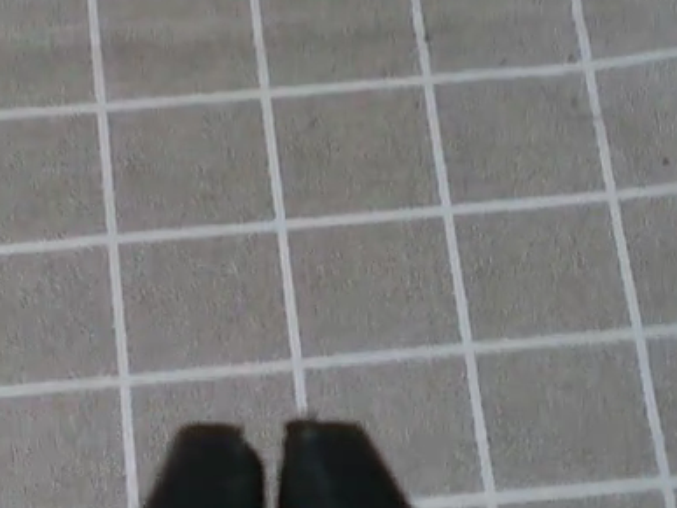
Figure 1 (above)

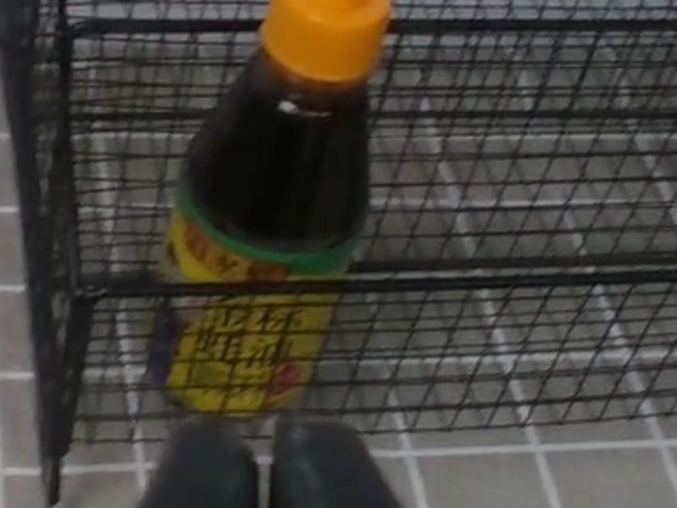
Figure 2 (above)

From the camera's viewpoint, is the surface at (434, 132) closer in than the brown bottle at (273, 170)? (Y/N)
N
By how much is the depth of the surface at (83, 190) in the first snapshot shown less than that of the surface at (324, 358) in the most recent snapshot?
128 mm
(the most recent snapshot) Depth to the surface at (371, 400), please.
567 mm
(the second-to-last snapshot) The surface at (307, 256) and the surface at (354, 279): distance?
15 mm
